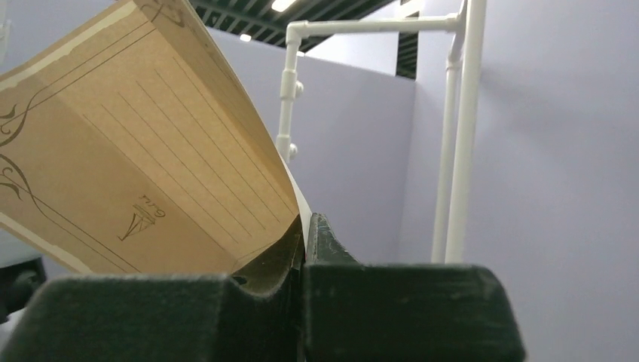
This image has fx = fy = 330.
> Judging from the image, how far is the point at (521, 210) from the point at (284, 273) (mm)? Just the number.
723
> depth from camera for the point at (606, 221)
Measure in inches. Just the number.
21.1
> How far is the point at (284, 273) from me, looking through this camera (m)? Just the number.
0.080
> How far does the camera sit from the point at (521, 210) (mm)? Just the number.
670
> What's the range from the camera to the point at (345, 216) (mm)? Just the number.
956
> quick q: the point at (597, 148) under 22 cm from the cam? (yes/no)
No.
